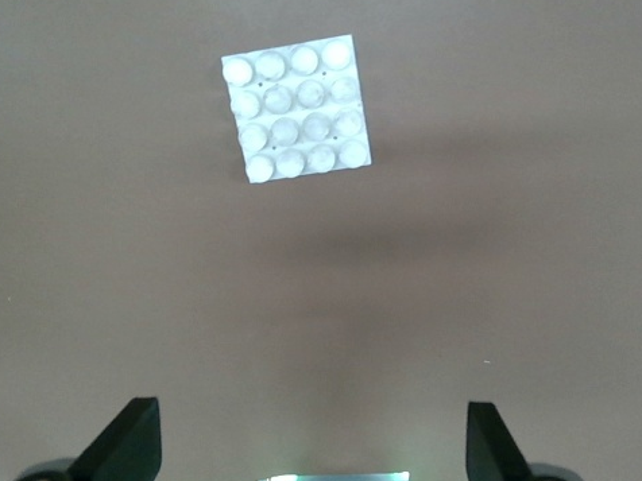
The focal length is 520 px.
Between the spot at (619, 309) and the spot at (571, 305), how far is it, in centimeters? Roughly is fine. About 6 cm, straight-line.
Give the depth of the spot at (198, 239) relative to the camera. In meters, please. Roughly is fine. Depth: 0.58 m.
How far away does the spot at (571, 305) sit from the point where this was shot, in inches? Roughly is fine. The depth is 23 in.
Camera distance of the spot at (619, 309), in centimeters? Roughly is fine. Close to 57 cm.
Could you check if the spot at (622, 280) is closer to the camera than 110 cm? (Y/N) Y
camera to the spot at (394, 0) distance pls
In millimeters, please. About 476 mm.
